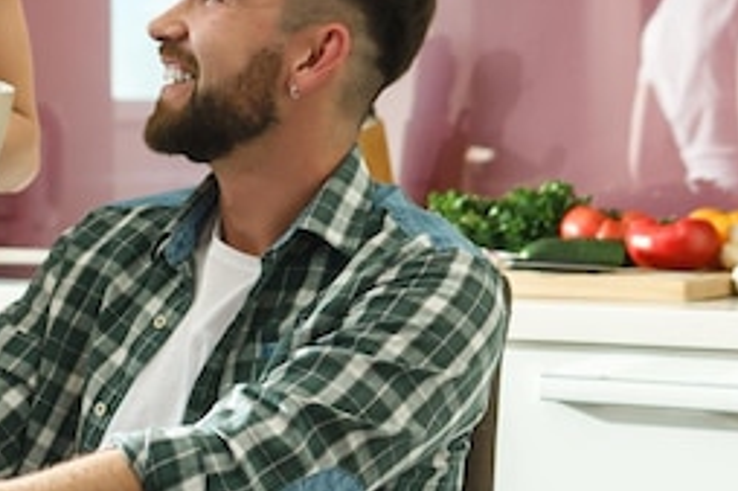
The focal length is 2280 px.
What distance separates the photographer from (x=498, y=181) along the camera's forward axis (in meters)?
3.59

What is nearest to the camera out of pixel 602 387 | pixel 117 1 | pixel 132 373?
pixel 132 373

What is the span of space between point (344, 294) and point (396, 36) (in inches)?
11.8

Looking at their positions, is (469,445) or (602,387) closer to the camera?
(469,445)

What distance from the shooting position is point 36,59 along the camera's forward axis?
4.07 m

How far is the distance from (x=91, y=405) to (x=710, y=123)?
1.79m

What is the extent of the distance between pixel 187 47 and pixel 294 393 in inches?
15.9

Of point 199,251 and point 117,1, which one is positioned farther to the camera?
point 117,1

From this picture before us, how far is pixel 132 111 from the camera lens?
397 cm

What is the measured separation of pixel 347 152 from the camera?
1843 millimetres

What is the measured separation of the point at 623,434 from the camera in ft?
9.11

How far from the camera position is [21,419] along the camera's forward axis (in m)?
1.83

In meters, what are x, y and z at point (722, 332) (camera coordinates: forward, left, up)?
(2.74, -0.41, -0.10)

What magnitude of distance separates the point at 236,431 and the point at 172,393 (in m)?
0.28

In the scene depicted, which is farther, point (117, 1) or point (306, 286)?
point (117, 1)

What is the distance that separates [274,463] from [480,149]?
213 centimetres

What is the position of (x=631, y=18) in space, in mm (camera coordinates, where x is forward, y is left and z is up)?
(3472, -396, 343)

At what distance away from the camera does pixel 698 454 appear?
2732 mm

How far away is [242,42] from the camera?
72.1 inches

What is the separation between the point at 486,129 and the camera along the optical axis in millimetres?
3599

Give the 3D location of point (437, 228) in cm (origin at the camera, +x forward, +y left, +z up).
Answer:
(176, -5, 1)

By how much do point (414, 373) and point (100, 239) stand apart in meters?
0.41

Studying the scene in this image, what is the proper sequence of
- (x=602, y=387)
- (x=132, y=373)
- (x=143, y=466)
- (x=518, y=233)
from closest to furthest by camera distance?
1. (x=143, y=466)
2. (x=132, y=373)
3. (x=602, y=387)
4. (x=518, y=233)
